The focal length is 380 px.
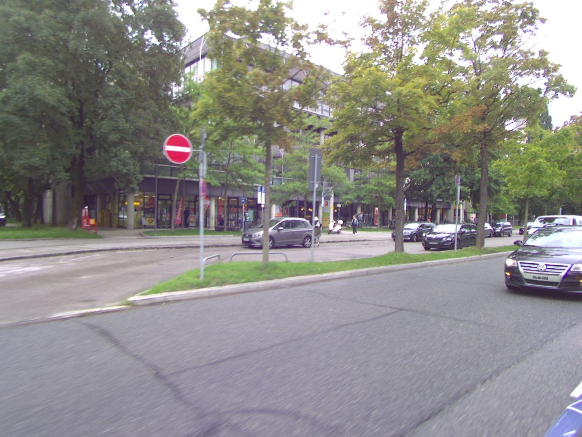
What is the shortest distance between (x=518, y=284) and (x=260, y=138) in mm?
6482

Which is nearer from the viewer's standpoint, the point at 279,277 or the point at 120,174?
the point at 279,277

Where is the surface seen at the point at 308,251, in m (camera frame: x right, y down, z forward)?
(0.86, 1.55, 18.89)

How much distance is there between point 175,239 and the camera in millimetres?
21064

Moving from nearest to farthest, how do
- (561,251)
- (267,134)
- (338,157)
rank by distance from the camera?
(561,251)
(267,134)
(338,157)

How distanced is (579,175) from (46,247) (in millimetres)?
36089

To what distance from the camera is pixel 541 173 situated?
22.8 metres

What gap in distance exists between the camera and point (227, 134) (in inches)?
389

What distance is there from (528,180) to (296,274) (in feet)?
68.0

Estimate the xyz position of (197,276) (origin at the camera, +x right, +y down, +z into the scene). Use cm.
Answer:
(-213, 127, 860)

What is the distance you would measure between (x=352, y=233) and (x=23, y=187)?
2722 cm

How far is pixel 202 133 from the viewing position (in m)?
9.80

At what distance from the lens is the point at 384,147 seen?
14659 millimetres

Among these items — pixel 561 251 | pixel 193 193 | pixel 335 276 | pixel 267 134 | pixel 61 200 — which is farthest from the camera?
pixel 61 200

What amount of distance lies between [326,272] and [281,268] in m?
1.26

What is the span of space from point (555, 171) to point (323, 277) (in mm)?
20566

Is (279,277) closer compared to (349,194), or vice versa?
(279,277)

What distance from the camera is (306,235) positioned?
21166 mm

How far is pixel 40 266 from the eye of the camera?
35.1 ft

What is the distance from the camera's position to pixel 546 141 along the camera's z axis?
22812 mm

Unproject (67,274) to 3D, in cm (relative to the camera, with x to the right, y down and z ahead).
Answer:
(-591, 142, 988)

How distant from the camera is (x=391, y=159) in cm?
1485
